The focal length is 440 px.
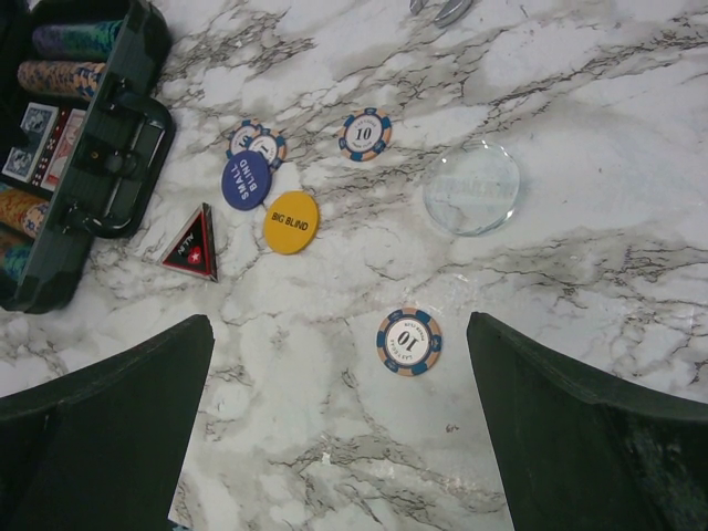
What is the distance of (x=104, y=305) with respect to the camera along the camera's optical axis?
0.404 meters

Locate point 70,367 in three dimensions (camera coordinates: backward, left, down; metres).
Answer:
(-0.408, 0.272, 0.095)

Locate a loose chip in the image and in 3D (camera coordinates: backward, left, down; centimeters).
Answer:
(408, 342), at (-25.7, -3.1, 4.4)

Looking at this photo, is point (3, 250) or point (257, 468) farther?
point (3, 250)

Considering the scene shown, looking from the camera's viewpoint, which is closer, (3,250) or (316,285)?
(316,285)

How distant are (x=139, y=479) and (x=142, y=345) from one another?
3.3cm

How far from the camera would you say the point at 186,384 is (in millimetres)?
127

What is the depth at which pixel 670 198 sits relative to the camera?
0.213 m

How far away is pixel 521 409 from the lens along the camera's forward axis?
0.103 meters

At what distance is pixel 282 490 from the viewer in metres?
0.277

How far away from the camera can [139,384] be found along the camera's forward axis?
3.95 inches

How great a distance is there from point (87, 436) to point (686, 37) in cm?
30.7

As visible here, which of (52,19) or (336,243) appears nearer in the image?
(336,243)

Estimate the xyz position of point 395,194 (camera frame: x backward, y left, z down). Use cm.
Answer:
(-28.6, -2.5, -4.8)

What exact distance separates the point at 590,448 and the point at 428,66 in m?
0.279

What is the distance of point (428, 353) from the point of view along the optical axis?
25.0 cm

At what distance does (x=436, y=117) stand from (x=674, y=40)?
131mm

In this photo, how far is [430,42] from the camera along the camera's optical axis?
11.76 inches
